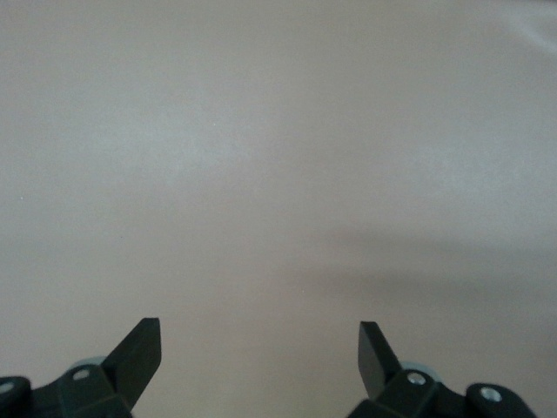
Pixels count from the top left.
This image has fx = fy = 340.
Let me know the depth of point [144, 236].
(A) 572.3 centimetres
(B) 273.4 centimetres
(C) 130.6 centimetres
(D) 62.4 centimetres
D
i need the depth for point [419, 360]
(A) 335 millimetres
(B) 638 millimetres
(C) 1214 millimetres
B
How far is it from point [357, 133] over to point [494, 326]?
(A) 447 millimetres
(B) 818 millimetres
A
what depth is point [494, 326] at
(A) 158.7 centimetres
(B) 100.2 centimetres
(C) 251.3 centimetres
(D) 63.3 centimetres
D
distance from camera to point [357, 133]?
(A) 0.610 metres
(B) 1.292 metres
A
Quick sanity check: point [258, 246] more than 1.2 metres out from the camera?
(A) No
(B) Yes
A
